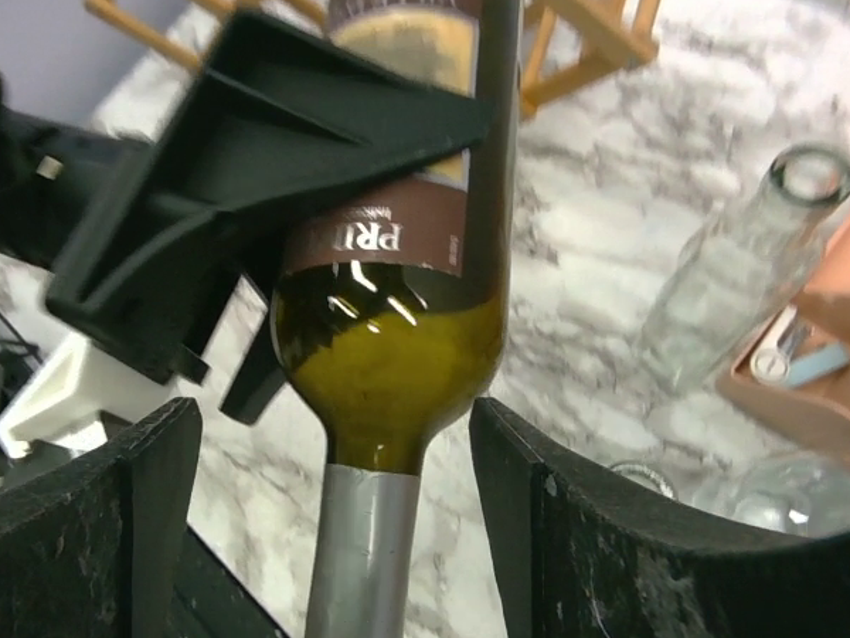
In this photo, the way the wine rack at (619, 47) must go, left or right, to reach the bottle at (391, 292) is left.
the depth move for the bottle to reach the wine rack at (619, 47), relative to the camera, is farther
In image terms, the vertical direction the bottle must move to reach the wine rack at (619, 47) is up.
